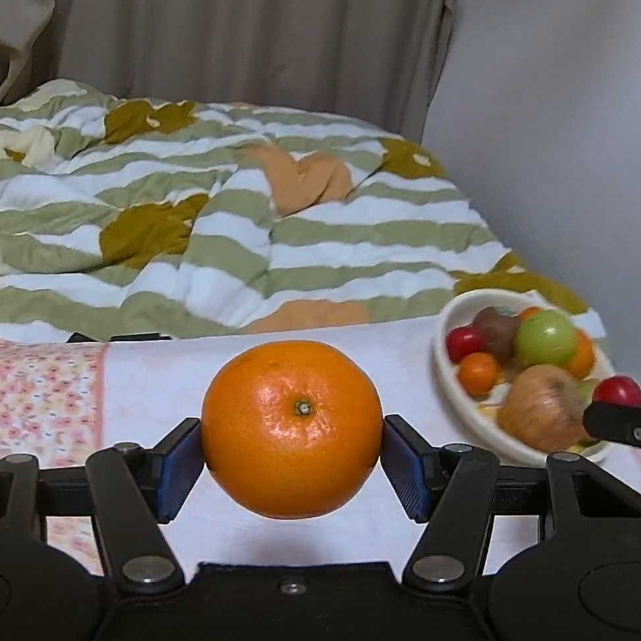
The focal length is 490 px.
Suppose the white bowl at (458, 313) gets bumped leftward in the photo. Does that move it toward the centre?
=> yes
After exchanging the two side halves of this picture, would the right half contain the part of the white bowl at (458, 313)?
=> no
